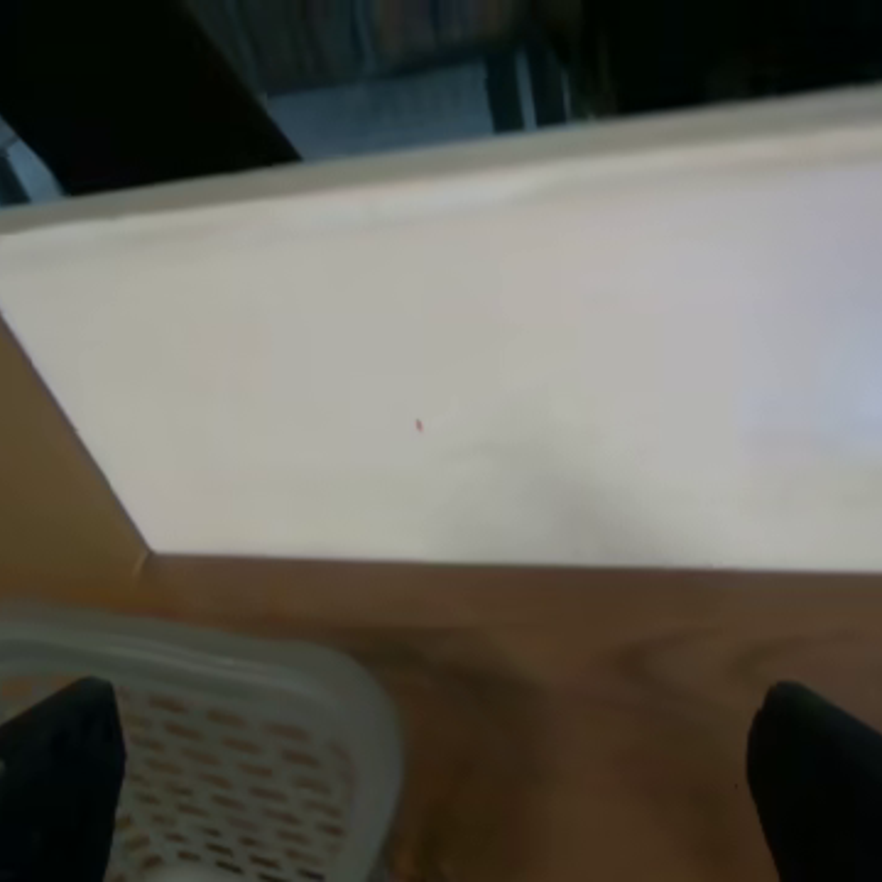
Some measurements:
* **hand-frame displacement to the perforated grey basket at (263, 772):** left 8.8 cm, down 26.9 cm, forward 22.8 cm
